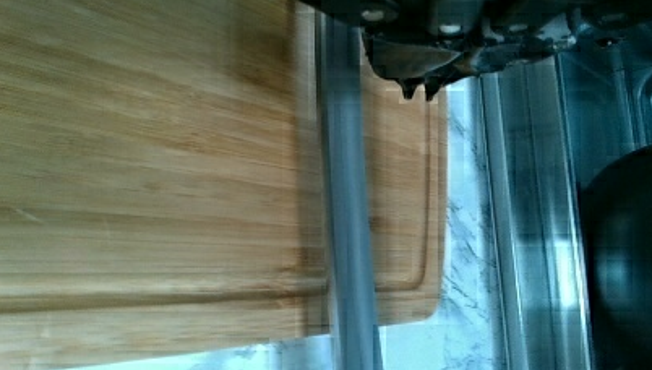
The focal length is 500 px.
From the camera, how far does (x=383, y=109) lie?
23.4 centimetres

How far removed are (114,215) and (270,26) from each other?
9.2 centimetres

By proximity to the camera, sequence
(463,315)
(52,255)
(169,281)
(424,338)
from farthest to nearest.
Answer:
1. (463,315)
2. (424,338)
3. (169,281)
4. (52,255)

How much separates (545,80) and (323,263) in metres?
0.211

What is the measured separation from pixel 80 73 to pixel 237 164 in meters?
0.055

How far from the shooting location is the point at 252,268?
0.173 m

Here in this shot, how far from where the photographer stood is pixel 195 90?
0.165 metres

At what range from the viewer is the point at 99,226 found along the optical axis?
0.458ft

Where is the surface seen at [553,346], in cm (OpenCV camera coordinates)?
(13.8, 9.8, 30.3)

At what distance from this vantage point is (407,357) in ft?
0.839

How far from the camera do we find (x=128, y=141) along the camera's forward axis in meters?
0.148

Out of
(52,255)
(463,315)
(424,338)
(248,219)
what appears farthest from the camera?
(463,315)

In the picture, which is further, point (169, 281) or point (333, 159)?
point (333, 159)

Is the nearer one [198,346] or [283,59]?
[198,346]

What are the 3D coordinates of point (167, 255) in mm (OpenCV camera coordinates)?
(-48, 21, 152)

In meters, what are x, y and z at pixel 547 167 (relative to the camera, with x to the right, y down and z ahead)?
(0.138, -0.011, 0.311)

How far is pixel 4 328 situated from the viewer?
0.122 metres

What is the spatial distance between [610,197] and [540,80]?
3.32 inches

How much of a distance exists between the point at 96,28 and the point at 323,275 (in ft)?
0.376

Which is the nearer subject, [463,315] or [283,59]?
[283,59]

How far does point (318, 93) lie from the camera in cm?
18.9

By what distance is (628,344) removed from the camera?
0.962 ft

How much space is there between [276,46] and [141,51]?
0.055m
